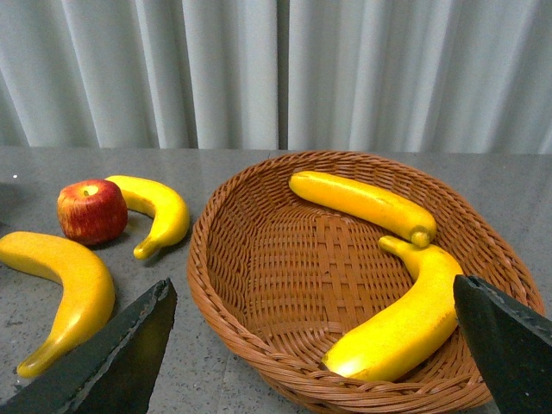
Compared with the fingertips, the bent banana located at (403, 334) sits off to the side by 3 in right.
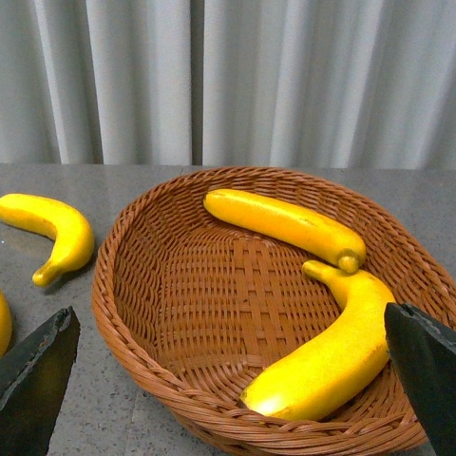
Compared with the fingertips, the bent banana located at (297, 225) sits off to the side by 4 in right.
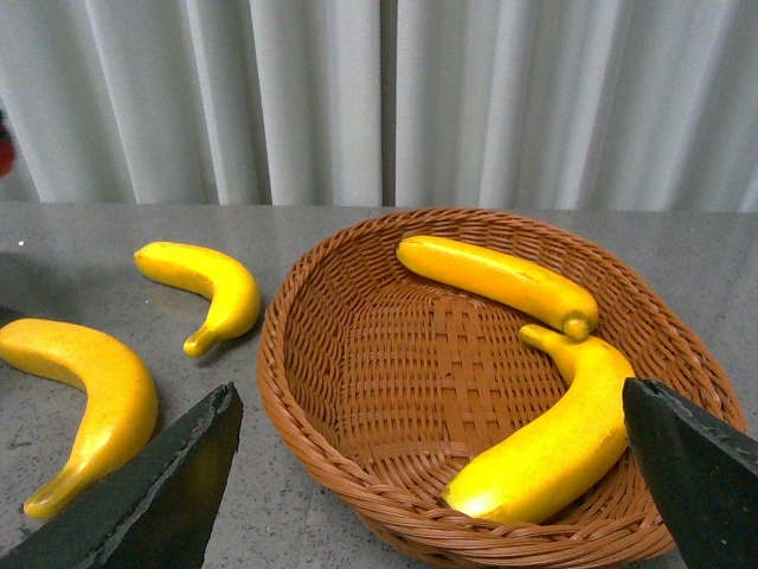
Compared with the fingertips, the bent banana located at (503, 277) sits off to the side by 4 in right.
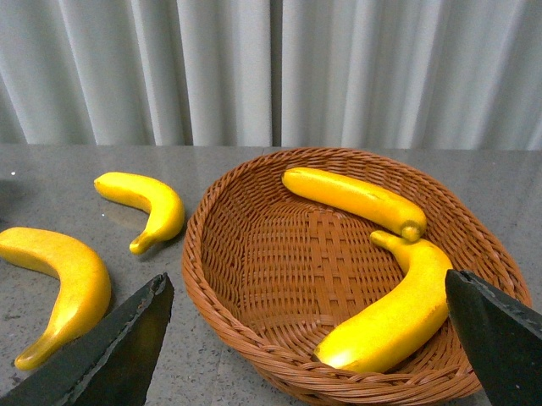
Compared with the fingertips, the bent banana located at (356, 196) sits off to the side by 3 in right.
